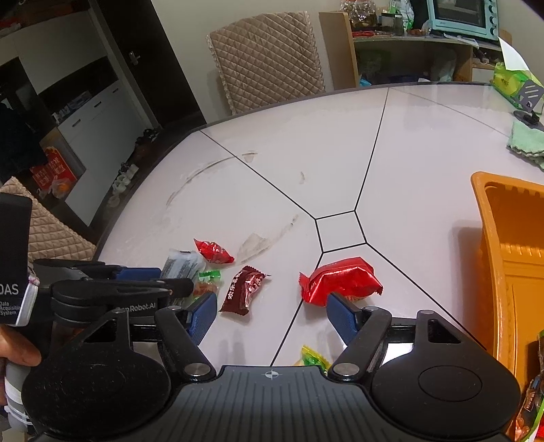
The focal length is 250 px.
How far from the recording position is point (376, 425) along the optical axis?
1.46 inches

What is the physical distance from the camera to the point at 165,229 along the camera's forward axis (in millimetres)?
337

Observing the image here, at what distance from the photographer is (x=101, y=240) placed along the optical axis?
14.81 inches

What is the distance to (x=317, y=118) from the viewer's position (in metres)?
0.42

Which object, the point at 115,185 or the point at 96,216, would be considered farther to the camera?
the point at 115,185

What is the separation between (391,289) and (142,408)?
21.1cm

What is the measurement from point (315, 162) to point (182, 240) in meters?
0.21

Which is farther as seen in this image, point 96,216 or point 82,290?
point 96,216

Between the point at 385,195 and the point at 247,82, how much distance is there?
37.19 inches

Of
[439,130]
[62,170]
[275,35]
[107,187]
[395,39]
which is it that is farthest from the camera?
[107,187]

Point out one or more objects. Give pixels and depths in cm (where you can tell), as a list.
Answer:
- orange basket [493, 238]
- big red packet [340, 279]: 18.9 cm
- yellow-green candy [313, 357]: 17.7 cm

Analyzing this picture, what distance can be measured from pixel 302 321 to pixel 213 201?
20.9 cm

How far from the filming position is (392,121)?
0.36m

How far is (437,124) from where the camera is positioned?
0.33m

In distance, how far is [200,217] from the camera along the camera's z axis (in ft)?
1.09

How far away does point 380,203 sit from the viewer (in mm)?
264

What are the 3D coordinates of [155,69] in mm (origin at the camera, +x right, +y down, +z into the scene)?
(-1312, -1879, 2224)

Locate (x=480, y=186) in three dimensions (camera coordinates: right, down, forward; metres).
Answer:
(0.175, -0.041, 0.157)
